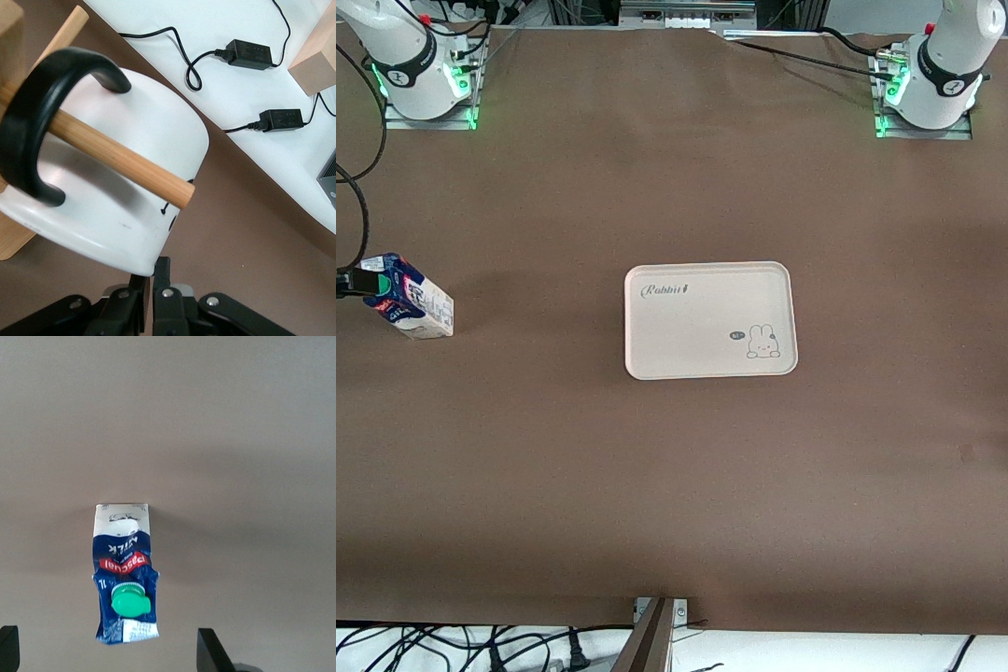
Q: How far must the end effector move forward until its tips are level with the milk located at (125, 585), in m?
A: 0.110 meters
Q: What lateral correction lines the TCP up with the milk located at (125, 585), in m?
A: 0.007 meters to the right
